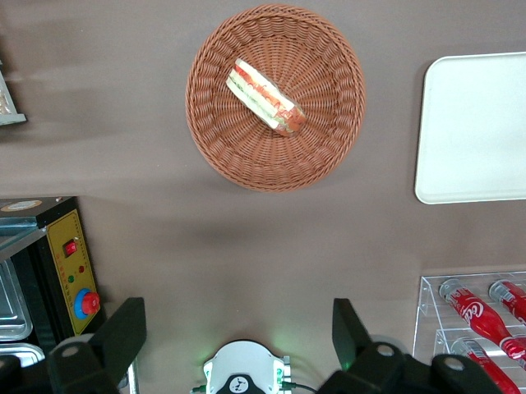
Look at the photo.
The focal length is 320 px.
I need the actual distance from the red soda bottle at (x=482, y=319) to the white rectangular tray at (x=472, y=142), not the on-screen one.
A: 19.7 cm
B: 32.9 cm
B
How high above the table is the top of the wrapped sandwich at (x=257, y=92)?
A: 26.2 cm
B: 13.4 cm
B
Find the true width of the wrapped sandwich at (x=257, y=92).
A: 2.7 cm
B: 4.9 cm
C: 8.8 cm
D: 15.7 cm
B
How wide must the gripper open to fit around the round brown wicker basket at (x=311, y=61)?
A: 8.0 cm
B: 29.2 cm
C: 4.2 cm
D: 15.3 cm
B
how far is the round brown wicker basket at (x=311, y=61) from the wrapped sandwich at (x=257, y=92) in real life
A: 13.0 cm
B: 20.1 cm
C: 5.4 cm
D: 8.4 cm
A
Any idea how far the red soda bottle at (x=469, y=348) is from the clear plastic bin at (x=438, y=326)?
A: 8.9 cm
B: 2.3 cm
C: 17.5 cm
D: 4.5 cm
A
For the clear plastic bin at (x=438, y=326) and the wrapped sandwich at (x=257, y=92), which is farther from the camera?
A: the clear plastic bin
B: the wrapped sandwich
A
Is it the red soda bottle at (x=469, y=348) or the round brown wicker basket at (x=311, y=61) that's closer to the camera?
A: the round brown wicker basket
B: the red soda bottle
A
